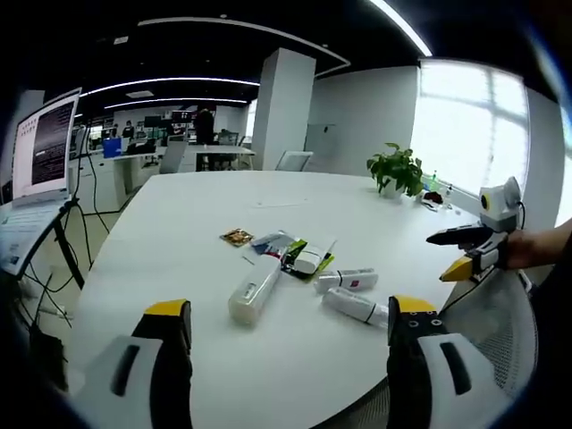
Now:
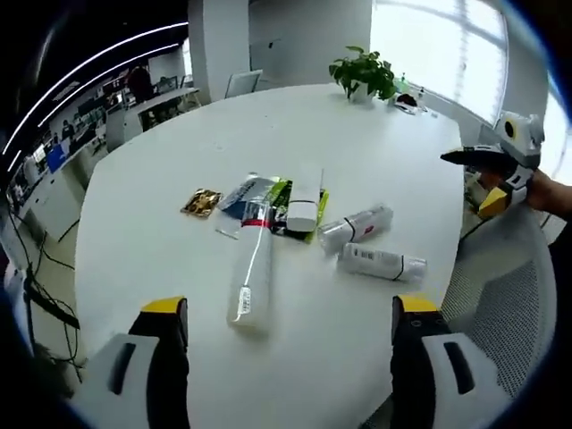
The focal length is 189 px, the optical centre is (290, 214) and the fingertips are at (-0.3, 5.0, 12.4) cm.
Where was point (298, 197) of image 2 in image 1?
[308, 249]
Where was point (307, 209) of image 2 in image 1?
[312, 258]
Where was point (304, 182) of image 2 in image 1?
[316, 243]
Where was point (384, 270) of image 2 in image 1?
[357, 309]
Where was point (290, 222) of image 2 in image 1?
[297, 263]
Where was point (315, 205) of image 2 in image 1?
[319, 258]
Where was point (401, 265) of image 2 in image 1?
[372, 308]
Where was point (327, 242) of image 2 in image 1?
[319, 284]
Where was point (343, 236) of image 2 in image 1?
[332, 282]
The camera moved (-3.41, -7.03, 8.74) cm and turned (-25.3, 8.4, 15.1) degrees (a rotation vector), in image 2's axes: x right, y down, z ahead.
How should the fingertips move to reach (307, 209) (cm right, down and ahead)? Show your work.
Same point in image 1: (312, 258)
Lens distortion: small
Without the rotation = (312, 258) rotated by (25.3, -8.4, -15.1) degrees = (284, 170)
Parallax in y = 170 - 209 = -39 px
Pixels from centre = 170 - 214 = -44 px
Depth = (focal length * move down - pixels from centre * move ahead) / parallax = (189 * (-7.03) - (-44) * 8.74) / (-39) = (-1328.67 - (-384.56)) / (-39) = -944.11 / (-39) = 24.2 cm
Right of the camera = (x - centre x) * depth / focal length = (307 - 290) * 24.2 / 189 = 2.2 cm
Down from the camera = (y - centre y) * depth / focal length = (209 - 214) * 24.2 / 189 = -0.6 cm
From the fingertips = (right, down, depth) - fingertips = (2.2, -0.6, 24.2) - (-0.3, 5.0, 12.4) = (2.5, -5.6, 11.8) cm
Between the fingers? no
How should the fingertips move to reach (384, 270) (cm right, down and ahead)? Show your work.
Same point in image 1: (357, 309)
Lens distortion: too large to triangulate
Estimated depth ~ 20.3 cm
Right of the camera ~ 11.5 cm
Down from the camera ~ 6.9 cm
From the fingertips = (right, down, depth) - fingertips = (11.5, 6.9, 20.3) - (-0.3, 5.0, 12.4) = (11.8, 1.9, 7.9) cm
Between the fingers? no
